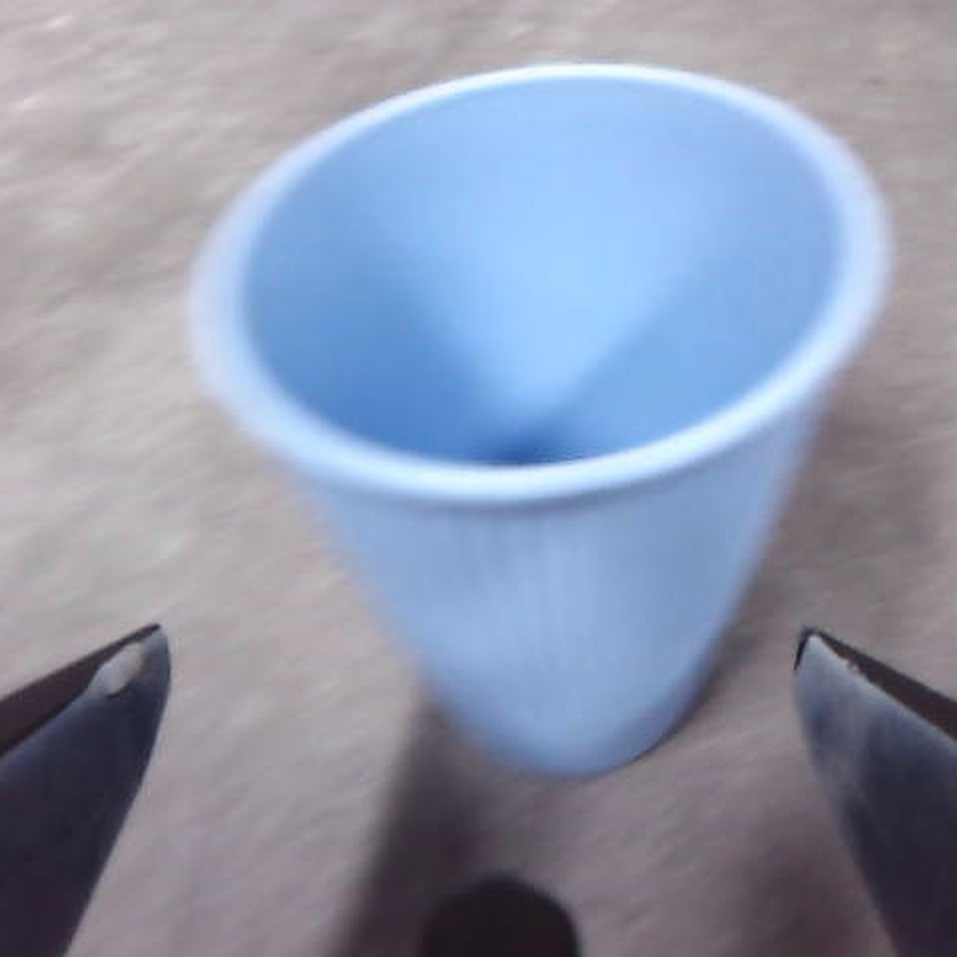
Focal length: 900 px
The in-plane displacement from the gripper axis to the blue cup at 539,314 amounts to 1.0 cm to the right and 4.2 cm up.
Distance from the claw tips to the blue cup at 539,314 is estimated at 6.1 cm.
